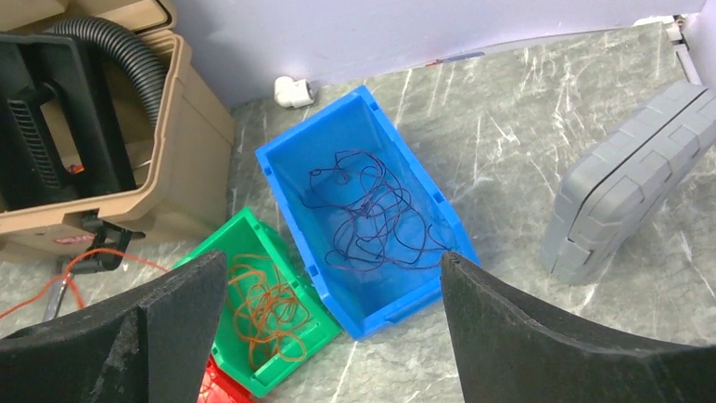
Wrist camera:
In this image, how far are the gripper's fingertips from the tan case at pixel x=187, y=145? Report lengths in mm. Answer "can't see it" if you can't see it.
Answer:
It measures 415 mm.
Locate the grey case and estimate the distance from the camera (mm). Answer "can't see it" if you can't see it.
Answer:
x=632, y=173, 262 mm
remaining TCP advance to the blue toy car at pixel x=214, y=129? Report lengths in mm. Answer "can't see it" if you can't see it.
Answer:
can't see it
